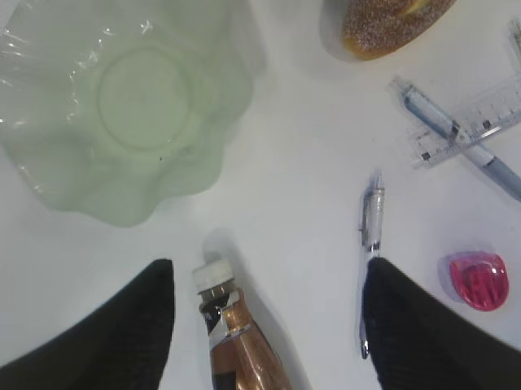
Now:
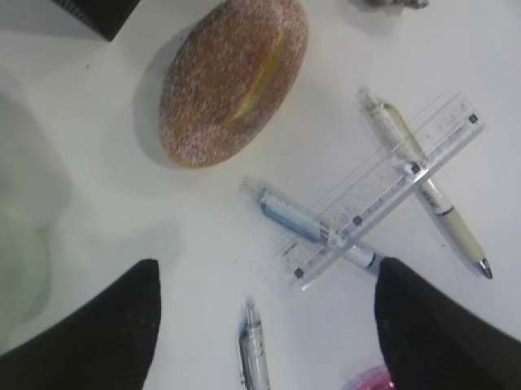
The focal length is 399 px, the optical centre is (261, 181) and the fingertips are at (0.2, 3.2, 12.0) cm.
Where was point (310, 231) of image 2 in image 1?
[442, 126]
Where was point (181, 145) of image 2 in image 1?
[360, 30]
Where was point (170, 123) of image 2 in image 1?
[357, 10]
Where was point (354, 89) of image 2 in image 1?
[507, 19]
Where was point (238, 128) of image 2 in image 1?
[409, 20]
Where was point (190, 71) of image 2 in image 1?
out of view
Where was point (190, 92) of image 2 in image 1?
out of view
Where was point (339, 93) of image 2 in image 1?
[493, 20]
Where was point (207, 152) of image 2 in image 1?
[378, 39]
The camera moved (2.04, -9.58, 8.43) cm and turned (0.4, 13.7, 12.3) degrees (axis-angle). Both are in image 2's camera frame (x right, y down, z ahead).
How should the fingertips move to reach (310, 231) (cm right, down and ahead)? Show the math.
Same point in image 1: (442, 126)
Lens distortion: small
Corrected for the turn = (442, 126) rotated by (-0.4, -13.7, -12.3) degrees = (323, 108)
Disparity in y = 108 - 231 = -123 px
Pixels from centre = 108 - 181 = -73 px
Depth = (focal length * move down - pixels from centre * move ahead) / disparity = (399 * (-9.58) - (-73) * 8.43) / (-123) = (-3822.42 - (-615.39)) / (-123) = -3207.03 / (-123) = 26.1 cm
Right of the camera = (x - centre x) * depth / focal length = (310 - 261) * 26.1 / 399 = 3.2 cm
Down from the camera = (y - centre y) * depth / focal length = (231 - 181) * 26.1 / 399 = 3.3 cm
Offset = (right, down, depth) - fingertips = (3.2, 3.3, 26.1) - (0.2, 3.2, 12.0) = (3.0, 0.1, 14.1) cm
Would the fingertips close on that exact spot? no
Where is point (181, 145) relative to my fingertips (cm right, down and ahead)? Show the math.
Same point in image 1: (360, 30)
Lens distortion: small
Corrected for the turn = (360, 30) rotated by (-0.4, -13.7, -12.3) degrees = (230, 29)
Disparity in y = 29 - 145 = -116 px
Pixels from centre = 29 - 181 = -152 px
Depth = (focal length * move down - pixels from centre * move ahead) / disparity = (399 * (-9.58) - (-152) * 8.43) / (-116) = (-3822.42 - (-1281.36)) / (-116) = -2541.06 / (-116) = 21.9 cm
Right of the camera = (x - centre x) * depth / focal length = (181 - 261) * 21.9 / 399 = -4.4 cm
Down from the camera = (y - centre y) * depth / focal length = (145 - 181) * 21.9 / 399 = -2.0 cm
Offset = (right, down, depth) - fingertips = (-4.4, -2.0, 21.9) - (0.2, 3.2, 12.0) = (-4.6, -5.2, 9.9) cm
Would the fingertips close on that exact spot? no
